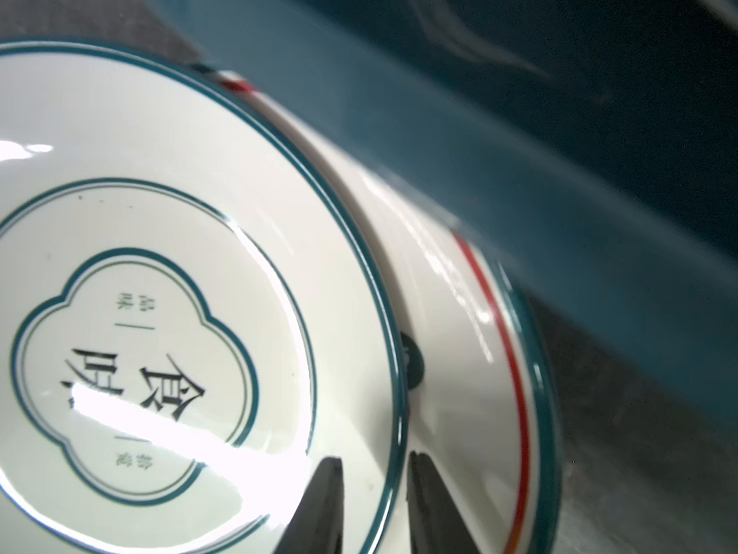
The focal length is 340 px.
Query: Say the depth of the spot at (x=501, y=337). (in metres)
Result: It's roughly 0.088 metres from the lens.
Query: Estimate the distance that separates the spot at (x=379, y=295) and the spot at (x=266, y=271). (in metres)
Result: ~0.038 metres
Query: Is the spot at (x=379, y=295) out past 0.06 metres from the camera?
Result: Yes.
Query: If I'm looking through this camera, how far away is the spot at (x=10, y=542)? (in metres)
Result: Somewhere near 0.133 metres.
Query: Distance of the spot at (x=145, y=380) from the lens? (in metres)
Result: Around 0.122 metres.
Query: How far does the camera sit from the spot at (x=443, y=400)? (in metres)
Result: 0.098 metres from the camera.
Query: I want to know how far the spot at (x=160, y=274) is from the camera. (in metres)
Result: Approximately 0.116 metres.
